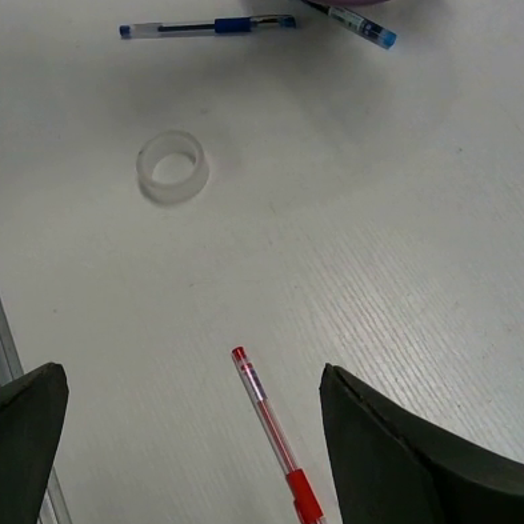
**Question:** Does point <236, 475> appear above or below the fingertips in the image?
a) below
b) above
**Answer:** a)

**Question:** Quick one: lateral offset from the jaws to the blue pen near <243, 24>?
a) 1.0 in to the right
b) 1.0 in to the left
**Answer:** a)

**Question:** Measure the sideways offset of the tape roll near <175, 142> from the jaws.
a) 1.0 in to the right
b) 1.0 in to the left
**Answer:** b)

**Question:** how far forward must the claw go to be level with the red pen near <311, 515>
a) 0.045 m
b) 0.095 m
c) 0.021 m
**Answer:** c)

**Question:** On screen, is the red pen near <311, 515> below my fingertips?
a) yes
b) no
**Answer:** a)

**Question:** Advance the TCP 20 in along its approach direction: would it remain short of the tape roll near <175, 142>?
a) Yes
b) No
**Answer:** b)

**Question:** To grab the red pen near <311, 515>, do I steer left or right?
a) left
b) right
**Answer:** b)

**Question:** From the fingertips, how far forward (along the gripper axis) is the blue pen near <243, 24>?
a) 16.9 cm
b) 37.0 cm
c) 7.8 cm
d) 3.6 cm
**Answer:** b)

